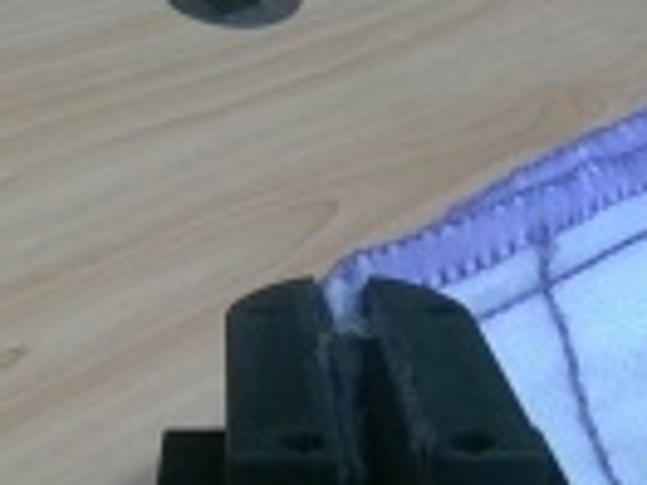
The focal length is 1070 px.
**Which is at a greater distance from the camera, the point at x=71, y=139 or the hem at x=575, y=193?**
The point at x=71, y=139 lies farther out.

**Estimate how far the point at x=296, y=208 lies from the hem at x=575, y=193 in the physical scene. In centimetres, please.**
I'd say 17 cm.

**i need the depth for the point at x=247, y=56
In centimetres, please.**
Approximately 34 cm.

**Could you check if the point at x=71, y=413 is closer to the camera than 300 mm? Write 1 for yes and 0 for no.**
1

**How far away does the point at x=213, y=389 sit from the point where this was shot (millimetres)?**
Looks like 243 mm.

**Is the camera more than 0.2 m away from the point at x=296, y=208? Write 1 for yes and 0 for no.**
1

